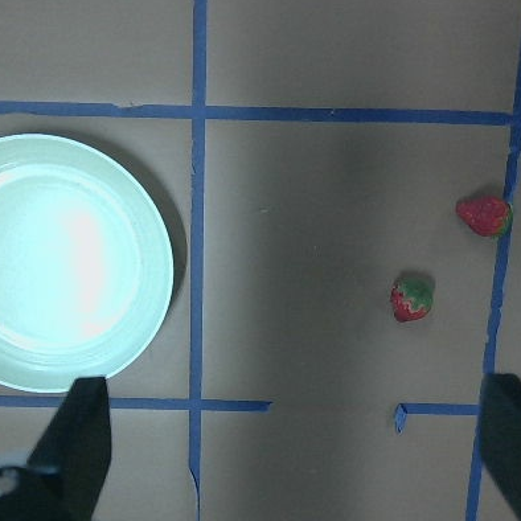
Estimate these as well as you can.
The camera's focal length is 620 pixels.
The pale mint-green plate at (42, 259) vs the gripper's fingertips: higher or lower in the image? Higher.
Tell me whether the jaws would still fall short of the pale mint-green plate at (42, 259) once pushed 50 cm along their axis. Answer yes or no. No.
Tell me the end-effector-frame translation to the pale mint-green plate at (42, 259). Left: 17.9 cm / down: 4.1 cm / forward: 31.7 cm.
